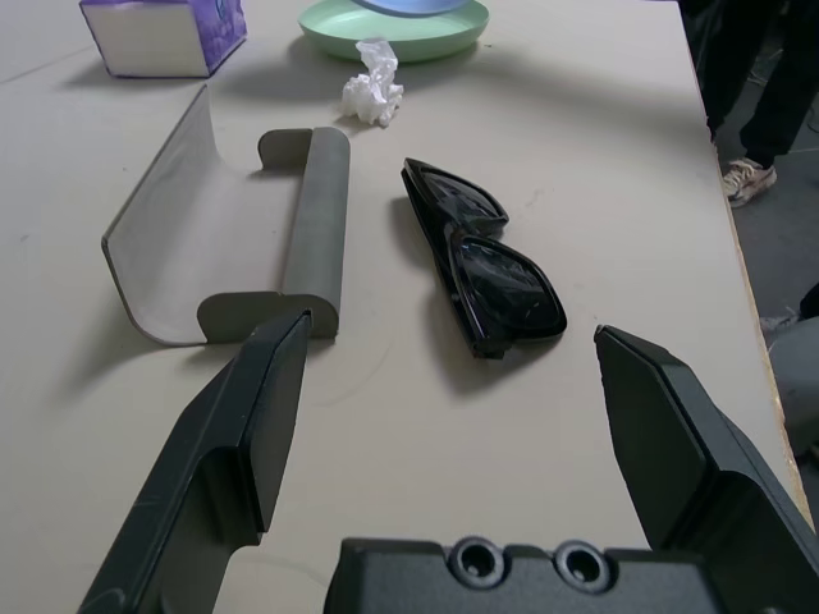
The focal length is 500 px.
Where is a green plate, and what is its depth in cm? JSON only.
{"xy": [334, 24], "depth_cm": 53.1}
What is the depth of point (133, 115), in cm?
38.8
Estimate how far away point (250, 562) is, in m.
0.161
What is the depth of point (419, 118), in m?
0.379
